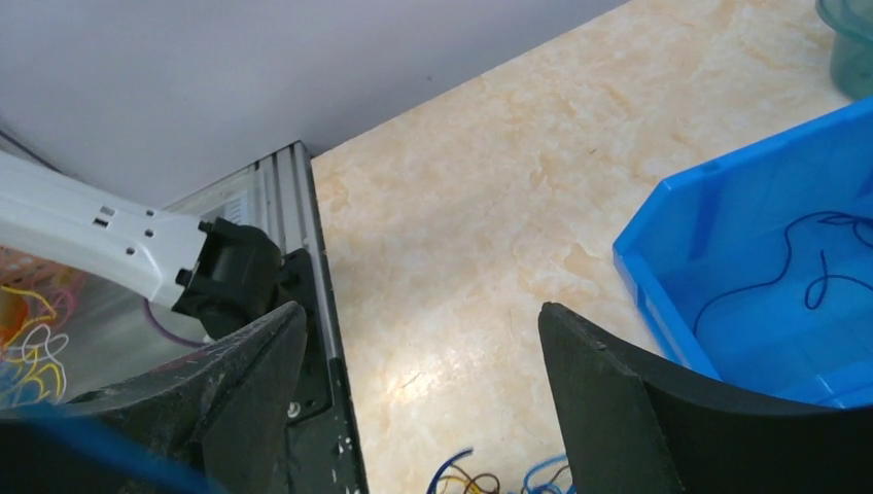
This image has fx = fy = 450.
Operator: Along the gripper's axis, how far is the three-compartment blue bin at (743,244) ahead of the jaws?
A) 0.062 m B) 0.099 m C) 0.156 m
Robot: C
Operator: How far do the fingertips need to slide left or right to match up with the three-compartment blue bin at (743,244)?
A) 0.257 m to the right B) 0.257 m to the left
Robot: A
